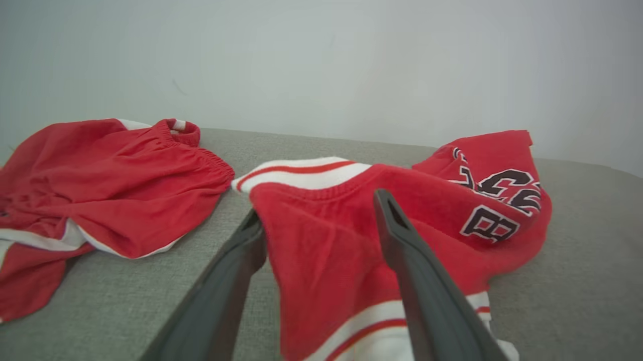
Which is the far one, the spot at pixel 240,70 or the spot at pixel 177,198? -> spot at pixel 240,70
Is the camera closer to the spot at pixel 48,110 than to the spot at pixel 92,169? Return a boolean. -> False
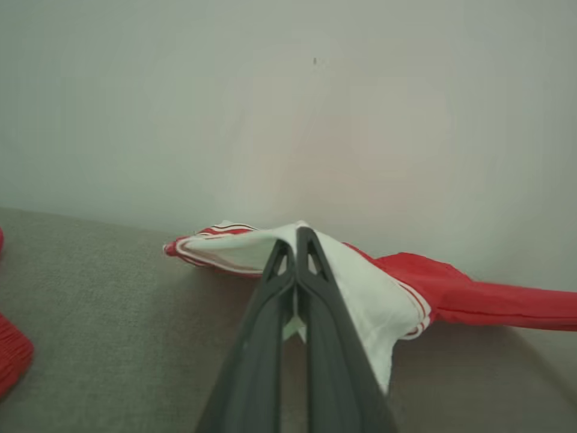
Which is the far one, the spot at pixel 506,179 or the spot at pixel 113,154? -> spot at pixel 506,179
